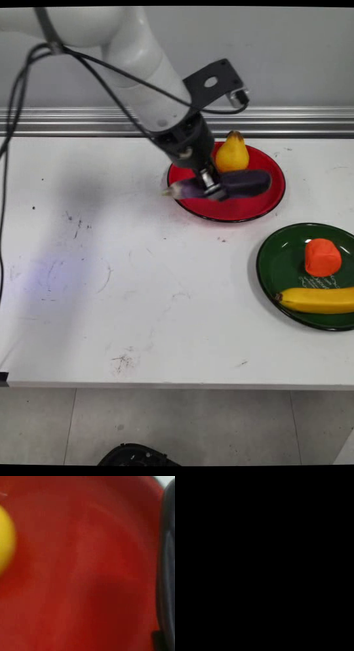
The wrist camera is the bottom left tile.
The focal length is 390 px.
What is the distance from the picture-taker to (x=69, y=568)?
1.067 feet

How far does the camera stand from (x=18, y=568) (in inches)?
13.11

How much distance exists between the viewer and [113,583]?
0.318 m

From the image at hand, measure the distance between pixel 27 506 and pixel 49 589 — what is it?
75mm

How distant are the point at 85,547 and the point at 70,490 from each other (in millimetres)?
51

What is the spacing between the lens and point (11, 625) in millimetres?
324

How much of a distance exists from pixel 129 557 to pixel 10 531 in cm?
9.6

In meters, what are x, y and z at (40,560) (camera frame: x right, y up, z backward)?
(-0.039, 0.003, -0.330)

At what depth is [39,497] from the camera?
341 millimetres

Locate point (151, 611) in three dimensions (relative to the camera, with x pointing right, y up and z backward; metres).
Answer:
(0.052, -0.038, -0.309)

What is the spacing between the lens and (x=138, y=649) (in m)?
0.303

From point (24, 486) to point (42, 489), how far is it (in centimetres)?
1.5

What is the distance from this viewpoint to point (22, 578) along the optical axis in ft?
1.084

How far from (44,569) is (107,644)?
82mm

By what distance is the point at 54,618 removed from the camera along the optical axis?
318mm

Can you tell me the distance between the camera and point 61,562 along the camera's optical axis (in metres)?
0.327

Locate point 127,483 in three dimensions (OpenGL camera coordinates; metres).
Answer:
(0.033, 0.066, -0.320)

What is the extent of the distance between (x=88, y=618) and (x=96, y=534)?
2.78 inches
